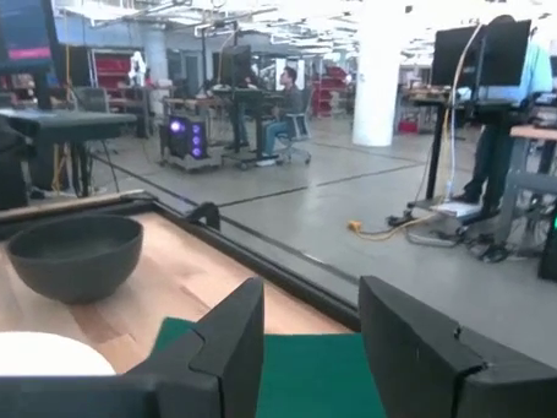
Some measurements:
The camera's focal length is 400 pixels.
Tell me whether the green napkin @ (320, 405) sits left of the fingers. no
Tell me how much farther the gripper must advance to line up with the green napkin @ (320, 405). 144 mm
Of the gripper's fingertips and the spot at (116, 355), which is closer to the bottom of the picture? the spot at (116, 355)
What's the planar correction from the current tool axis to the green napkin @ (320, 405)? 25 mm right, 187 mm down
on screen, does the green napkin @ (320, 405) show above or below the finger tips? below
